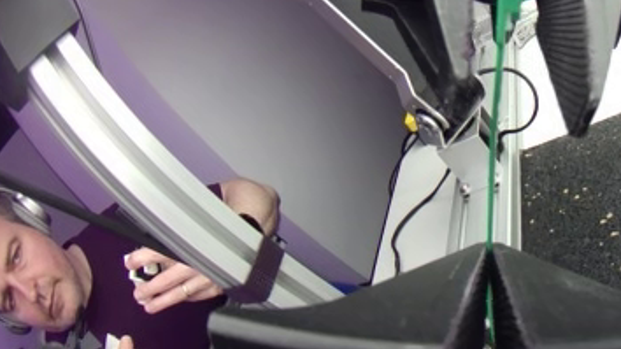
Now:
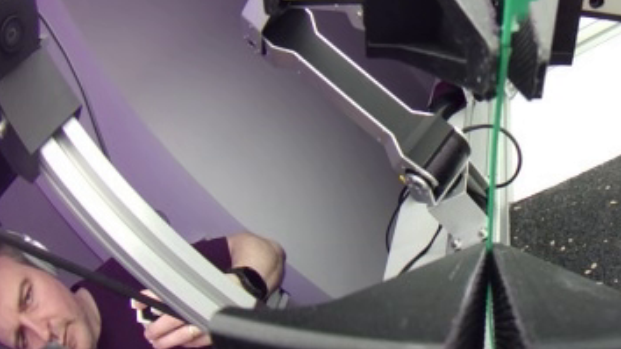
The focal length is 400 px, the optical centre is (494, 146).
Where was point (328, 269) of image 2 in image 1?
[325, 219]
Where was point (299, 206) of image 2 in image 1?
[295, 155]
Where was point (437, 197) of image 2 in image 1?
[448, 139]
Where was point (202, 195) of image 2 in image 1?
[198, 144]
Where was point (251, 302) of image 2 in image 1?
[257, 239]
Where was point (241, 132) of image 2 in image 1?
[238, 80]
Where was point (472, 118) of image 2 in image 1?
[486, 62]
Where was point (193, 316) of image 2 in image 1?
[192, 255]
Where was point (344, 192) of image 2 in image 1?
[341, 142]
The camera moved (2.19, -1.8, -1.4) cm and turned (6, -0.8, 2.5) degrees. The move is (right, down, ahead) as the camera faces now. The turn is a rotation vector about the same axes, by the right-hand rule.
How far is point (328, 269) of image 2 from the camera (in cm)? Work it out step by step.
Same point in image 1: (325, 219)
Lens distortion: too large to triangulate
Estimated depth ≈ 150.0 cm
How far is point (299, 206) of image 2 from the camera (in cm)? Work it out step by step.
Same point in image 1: (295, 155)
Lens distortion: too large to triangulate
Estimated depth ≈ 150.9 cm
